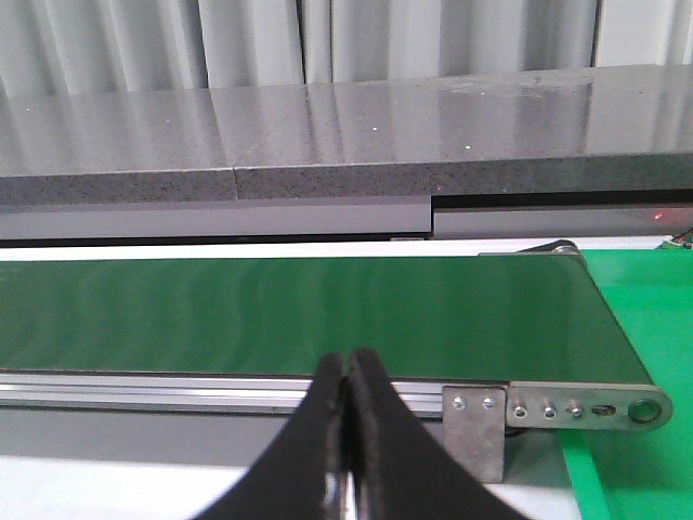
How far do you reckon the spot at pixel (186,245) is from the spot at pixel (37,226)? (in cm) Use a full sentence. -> Going straight from the spot at pixel (186,245) to the spot at pixel (37,226) covers 19.5 centimetres.
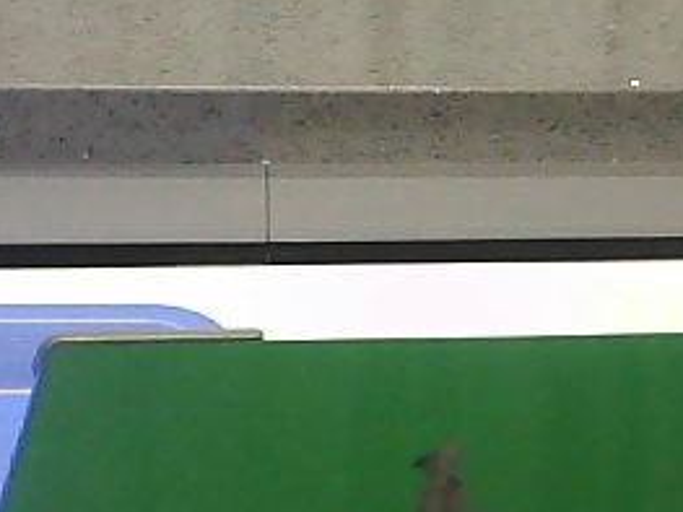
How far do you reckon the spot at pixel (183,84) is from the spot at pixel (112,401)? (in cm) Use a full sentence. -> Going straight from the spot at pixel (183,84) to the spot at pixel (112,401) covers 20.9 centimetres.
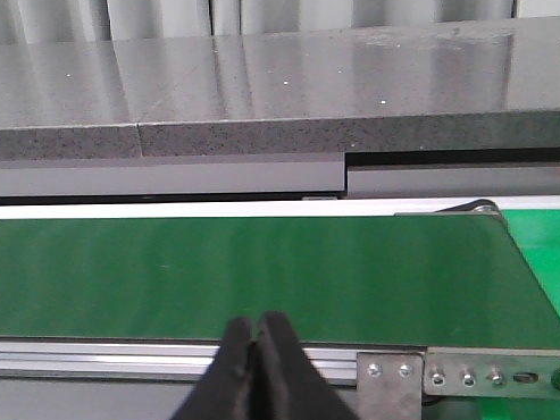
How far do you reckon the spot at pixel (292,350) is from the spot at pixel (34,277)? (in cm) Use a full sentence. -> Going straight from the spot at pixel (292,350) to the spot at pixel (34,277) covers 32.5 centimetres.
